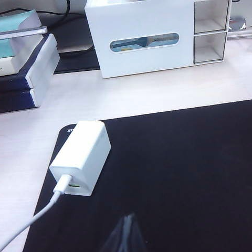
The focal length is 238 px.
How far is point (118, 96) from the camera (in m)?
0.389
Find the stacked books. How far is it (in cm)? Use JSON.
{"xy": [10, 69], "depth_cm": 37.5}
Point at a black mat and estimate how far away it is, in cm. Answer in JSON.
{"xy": [214, 174], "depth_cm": 24.6}
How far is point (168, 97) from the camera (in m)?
0.375
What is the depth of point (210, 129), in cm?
30.0
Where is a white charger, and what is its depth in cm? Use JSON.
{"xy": [80, 158], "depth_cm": 22.8}
